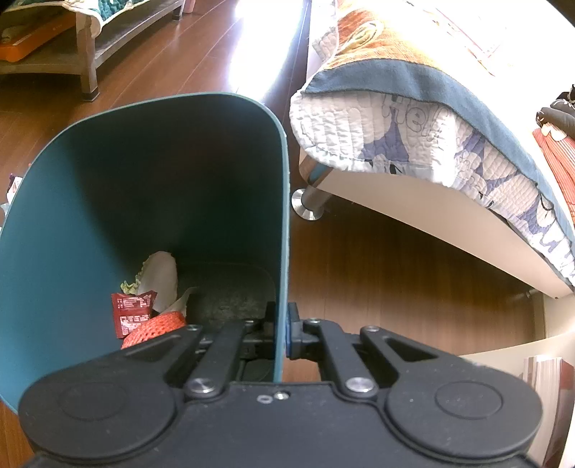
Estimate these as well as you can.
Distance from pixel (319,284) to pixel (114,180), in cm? 42.2
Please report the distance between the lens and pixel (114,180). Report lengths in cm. 19.6
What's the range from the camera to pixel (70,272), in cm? 19.2
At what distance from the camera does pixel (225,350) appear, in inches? 3.0
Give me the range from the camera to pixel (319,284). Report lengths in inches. 20.9
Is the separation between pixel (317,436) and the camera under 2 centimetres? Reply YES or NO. NO
